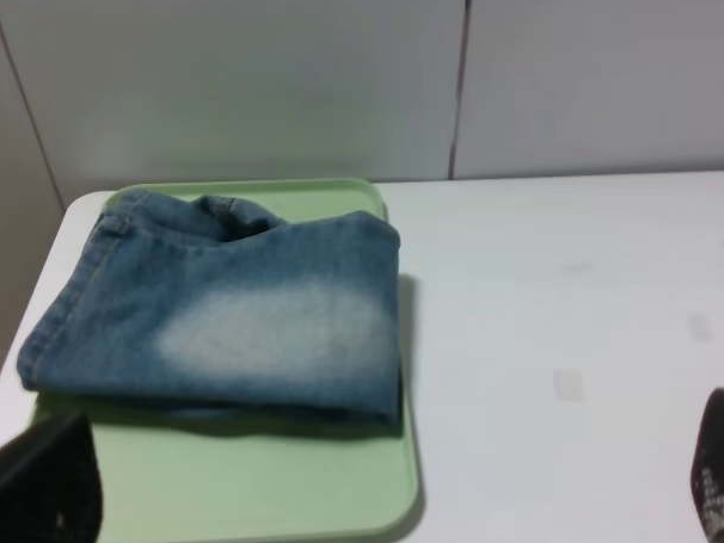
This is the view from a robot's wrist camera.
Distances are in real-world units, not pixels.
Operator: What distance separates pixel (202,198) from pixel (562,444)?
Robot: 33.9 cm.
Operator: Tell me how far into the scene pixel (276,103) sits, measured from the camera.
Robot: 66.3 cm.
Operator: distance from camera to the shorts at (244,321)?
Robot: 50.5 cm.
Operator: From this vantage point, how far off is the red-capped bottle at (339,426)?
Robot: No red-capped bottle visible.
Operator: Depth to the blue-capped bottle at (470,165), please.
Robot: Blue-capped bottle not found.
